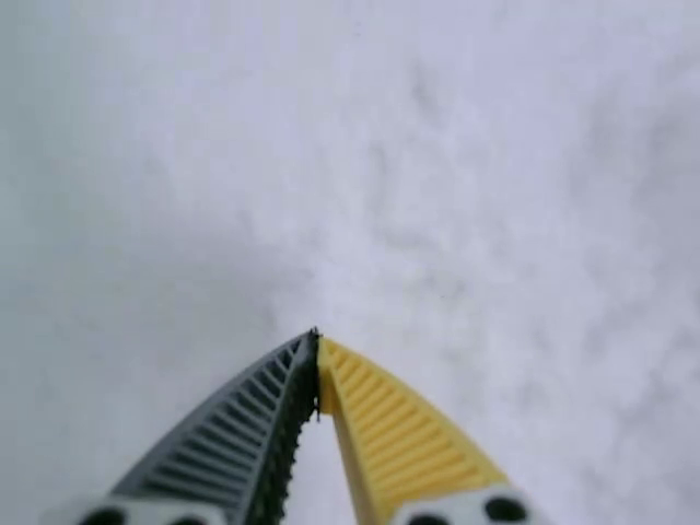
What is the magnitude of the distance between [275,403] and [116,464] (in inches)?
3.51

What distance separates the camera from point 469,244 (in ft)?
0.45

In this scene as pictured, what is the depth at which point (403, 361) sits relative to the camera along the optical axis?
144 millimetres

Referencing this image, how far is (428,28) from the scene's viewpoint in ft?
0.43

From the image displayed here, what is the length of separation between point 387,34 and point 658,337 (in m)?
0.11

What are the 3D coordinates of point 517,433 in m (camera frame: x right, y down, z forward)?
(0.049, 0.050, 0.144)

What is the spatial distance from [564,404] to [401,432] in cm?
7.1

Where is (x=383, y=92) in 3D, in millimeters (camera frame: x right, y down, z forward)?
(9, -46, 134)

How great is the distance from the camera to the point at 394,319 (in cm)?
14.3

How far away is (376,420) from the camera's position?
0.321 ft

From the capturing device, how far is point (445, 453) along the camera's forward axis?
89 mm

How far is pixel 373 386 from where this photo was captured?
0.11m

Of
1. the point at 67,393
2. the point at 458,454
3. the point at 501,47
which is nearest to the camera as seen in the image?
the point at 458,454

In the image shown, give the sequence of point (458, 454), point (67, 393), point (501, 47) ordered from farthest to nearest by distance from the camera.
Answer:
point (67, 393)
point (501, 47)
point (458, 454)

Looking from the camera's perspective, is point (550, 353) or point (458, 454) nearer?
point (458, 454)

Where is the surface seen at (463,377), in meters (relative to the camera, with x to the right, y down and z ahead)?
(0.033, 0.033, 0.144)

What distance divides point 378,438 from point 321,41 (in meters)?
0.10

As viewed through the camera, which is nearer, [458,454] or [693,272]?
[458,454]

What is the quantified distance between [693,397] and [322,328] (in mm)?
107

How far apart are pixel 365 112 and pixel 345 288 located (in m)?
0.05

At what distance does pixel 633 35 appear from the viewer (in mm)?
127

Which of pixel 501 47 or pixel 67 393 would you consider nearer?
pixel 501 47

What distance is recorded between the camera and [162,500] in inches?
3.03
